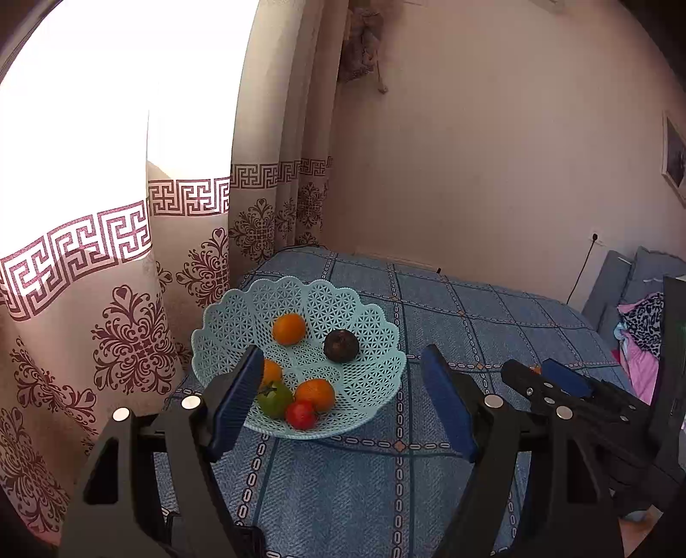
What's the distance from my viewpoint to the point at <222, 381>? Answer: around 84 mm
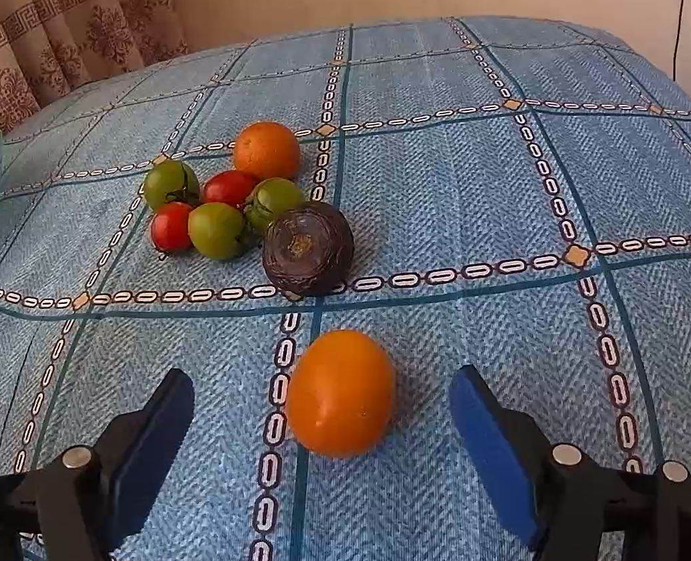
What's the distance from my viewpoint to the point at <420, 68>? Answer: around 306 mm
